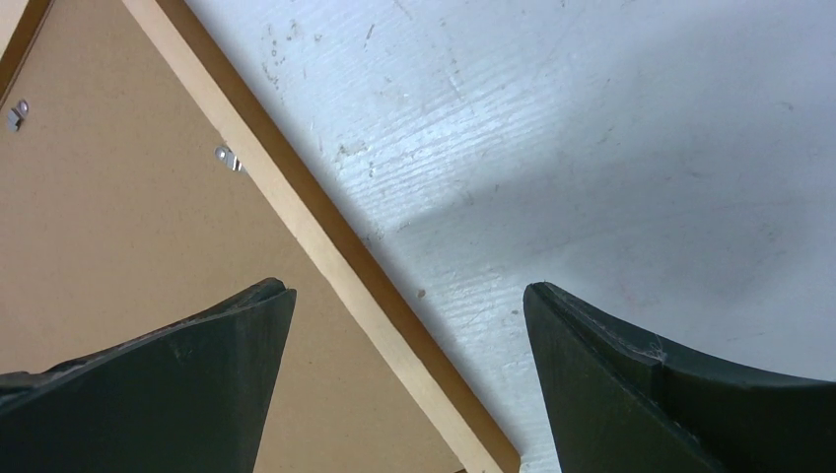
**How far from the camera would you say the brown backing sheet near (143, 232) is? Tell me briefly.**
Roughly 0.242 m.

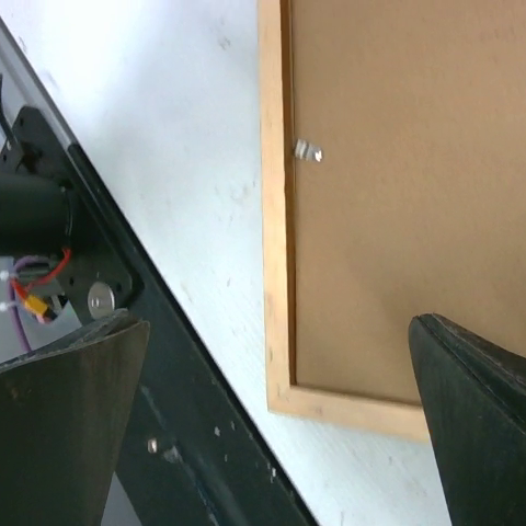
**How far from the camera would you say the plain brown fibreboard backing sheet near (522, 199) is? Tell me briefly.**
Roughly 0.192 m.

